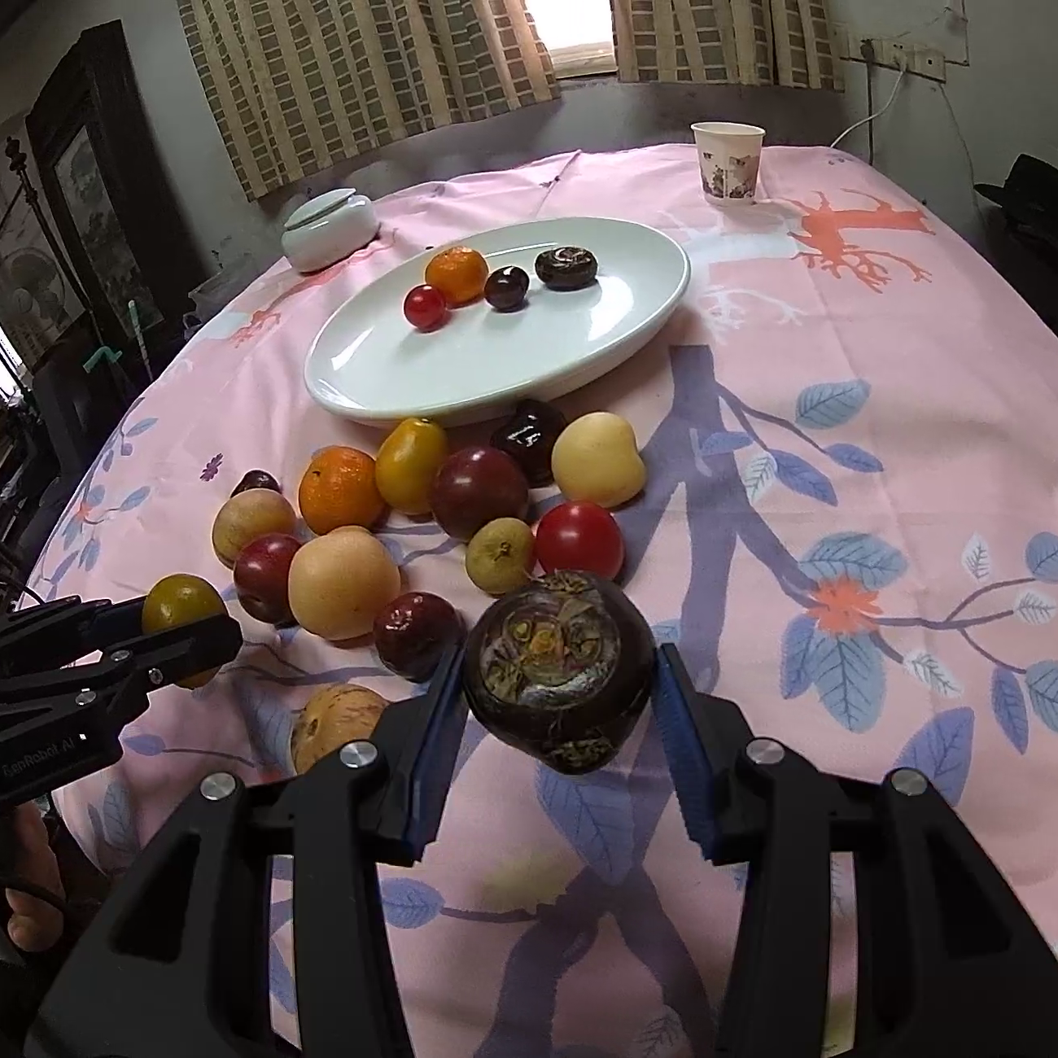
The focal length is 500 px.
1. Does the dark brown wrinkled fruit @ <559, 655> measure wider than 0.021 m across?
yes
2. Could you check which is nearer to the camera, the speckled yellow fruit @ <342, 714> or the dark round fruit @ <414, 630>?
speckled yellow fruit
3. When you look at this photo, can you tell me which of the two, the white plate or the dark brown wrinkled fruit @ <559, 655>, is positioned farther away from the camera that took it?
white plate
